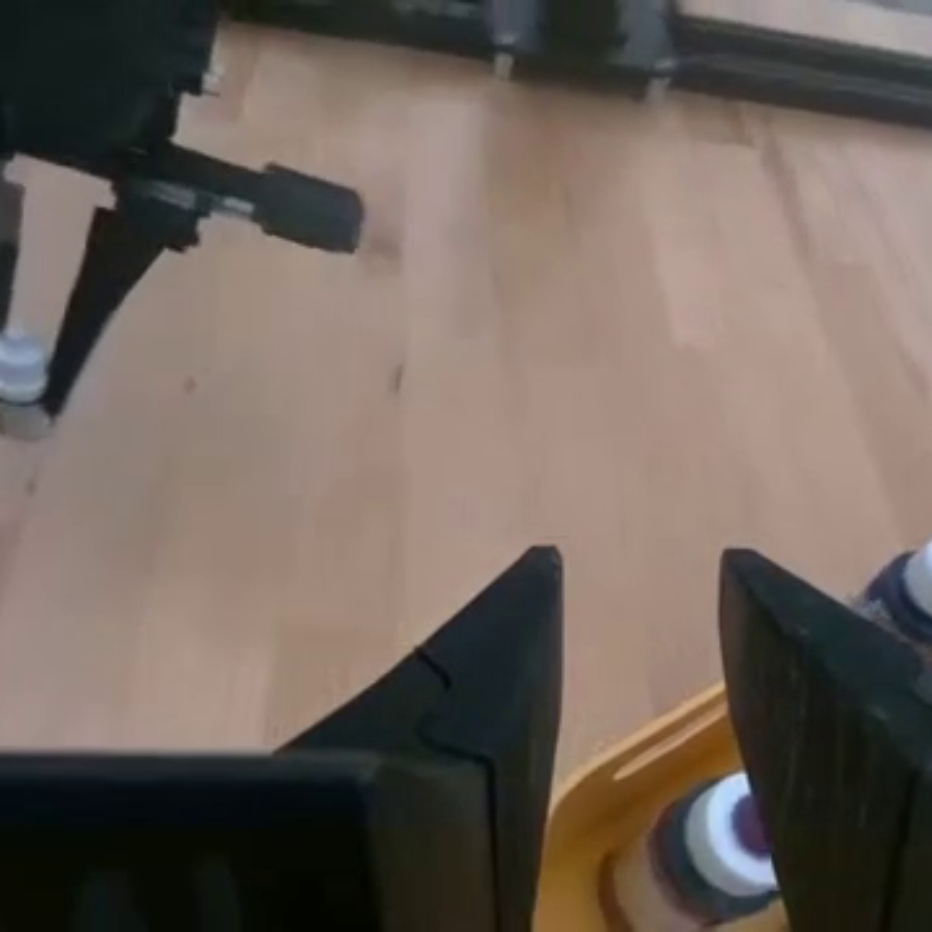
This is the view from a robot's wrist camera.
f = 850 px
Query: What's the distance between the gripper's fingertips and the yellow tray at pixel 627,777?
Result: The straight-line distance between the gripper tips and the yellow tray at pixel 627,777 is 160 millimeters.
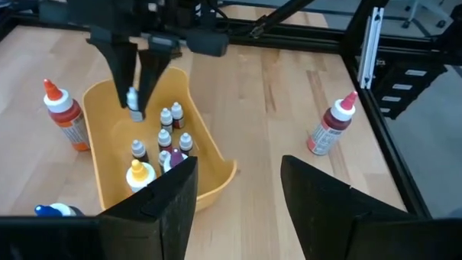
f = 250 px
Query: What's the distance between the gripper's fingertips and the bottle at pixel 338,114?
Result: The straight-line distance between the gripper tips and the bottle at pixel 338,114 is 258 millimeters.
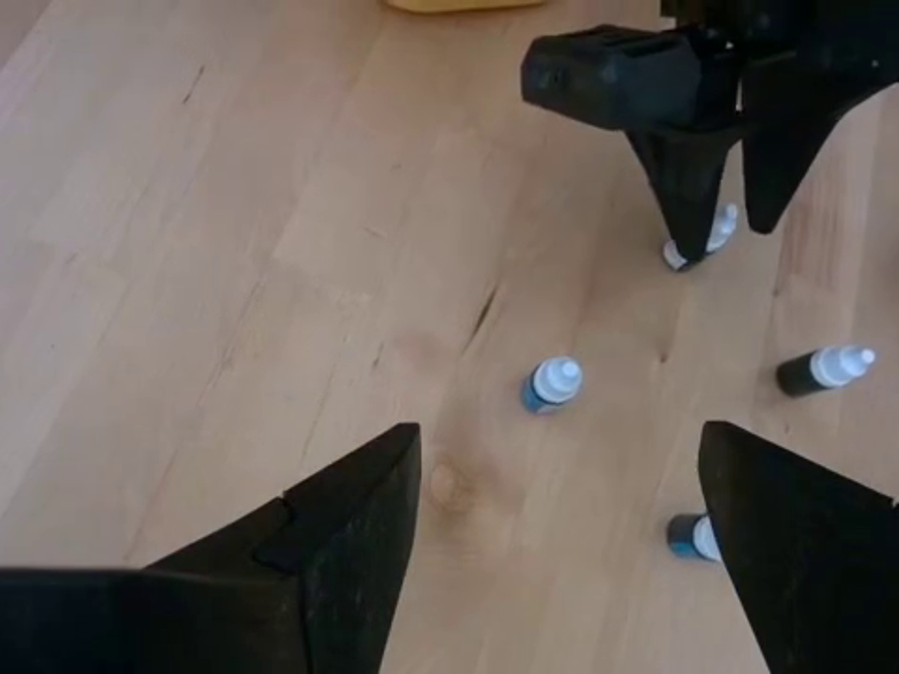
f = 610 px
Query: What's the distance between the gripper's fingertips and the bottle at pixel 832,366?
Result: The straight-line distance between the gripper tips and the bottle at pixel 832,366 is 210 millimeters.
